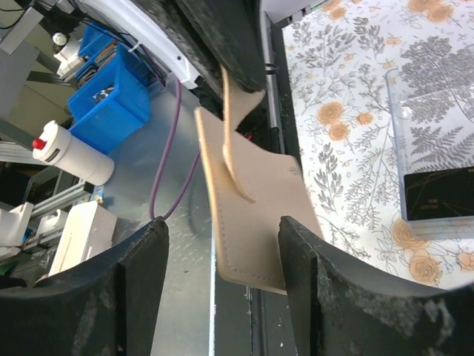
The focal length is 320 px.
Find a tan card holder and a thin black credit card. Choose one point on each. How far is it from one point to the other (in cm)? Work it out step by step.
Tan card holder: at (255, 187), depth ≈ 15.8 cm
Thin black credit card: at (472, 190), depth ≈ 29.7 cm
Offset in the image plane ≈ 21.7 cm
Depth offset = 29.7 - 15.8 = 13.9 cm
Total distance = sqrt(offset in the image plane^2 + depth offset^2) = sqrt(21.7^2 + 13.9^2) = 25.8 cm
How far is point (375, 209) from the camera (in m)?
0.39
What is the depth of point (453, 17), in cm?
44.0
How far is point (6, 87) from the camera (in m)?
2.13
